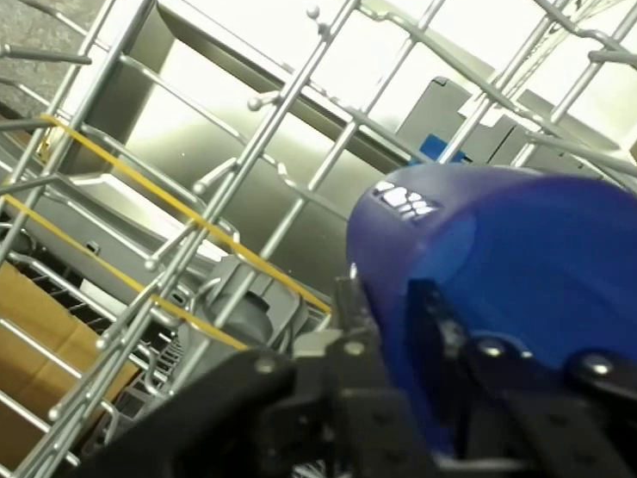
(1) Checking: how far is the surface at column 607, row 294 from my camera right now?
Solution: Depth: 16.0cm.
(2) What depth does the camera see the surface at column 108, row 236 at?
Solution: It's about 31.4cm away.
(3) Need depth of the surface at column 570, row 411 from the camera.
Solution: Roughly 10.3cm from the viewpoint.
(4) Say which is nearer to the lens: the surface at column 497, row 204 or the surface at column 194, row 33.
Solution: Closer: the surface at column 497, row 204
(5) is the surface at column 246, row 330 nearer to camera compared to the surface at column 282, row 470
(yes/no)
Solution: No.
